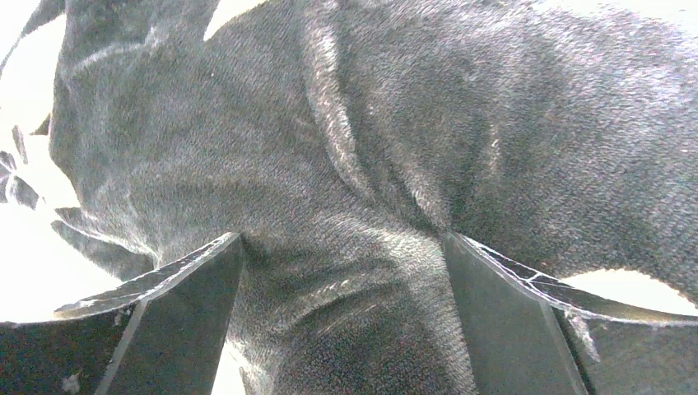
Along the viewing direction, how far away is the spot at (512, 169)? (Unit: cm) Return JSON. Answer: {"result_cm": 12.7}
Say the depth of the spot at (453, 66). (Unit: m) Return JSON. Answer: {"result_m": 0.138}
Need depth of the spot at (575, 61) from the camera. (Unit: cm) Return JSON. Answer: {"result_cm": 12.6}
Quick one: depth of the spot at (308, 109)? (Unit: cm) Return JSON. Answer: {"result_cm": 15.2}
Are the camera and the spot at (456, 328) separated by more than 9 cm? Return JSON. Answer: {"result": true}
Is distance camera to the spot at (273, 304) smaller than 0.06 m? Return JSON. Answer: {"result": false}
